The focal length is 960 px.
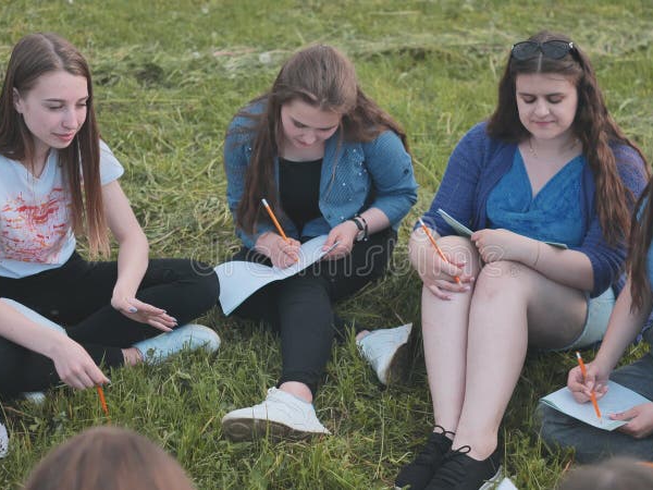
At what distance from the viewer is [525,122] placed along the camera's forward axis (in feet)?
10.2

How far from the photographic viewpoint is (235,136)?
359cm

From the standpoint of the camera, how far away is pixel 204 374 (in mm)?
3187

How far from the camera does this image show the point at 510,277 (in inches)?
117

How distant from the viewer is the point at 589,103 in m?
3.11

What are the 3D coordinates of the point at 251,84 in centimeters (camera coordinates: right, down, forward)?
(-44, -96, 576)

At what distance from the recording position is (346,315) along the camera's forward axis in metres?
3.69

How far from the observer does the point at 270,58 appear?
248 inches

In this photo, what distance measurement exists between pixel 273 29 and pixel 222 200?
3049mm

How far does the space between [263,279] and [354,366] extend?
0.44 meters

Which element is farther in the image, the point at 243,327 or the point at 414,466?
the point at 243,327

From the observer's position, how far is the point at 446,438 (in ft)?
9.21

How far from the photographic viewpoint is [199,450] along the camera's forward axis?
280 centimetres

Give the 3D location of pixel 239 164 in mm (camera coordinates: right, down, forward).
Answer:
(-325, -300, 3632)

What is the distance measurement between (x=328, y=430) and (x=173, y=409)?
0.48m

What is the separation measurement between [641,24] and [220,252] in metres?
4.82

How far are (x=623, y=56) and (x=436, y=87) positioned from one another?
1665mm

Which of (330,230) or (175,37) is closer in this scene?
(330,230)

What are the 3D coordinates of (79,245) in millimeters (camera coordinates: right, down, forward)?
(-1035, 2, 4083)

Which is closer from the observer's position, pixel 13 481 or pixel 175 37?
pixel 13 481

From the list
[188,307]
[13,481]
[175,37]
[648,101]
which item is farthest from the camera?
[175,37]

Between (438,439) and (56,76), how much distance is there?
1.60m

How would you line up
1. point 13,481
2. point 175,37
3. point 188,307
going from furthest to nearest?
point 175,37 → point 188,307 → point 13,481
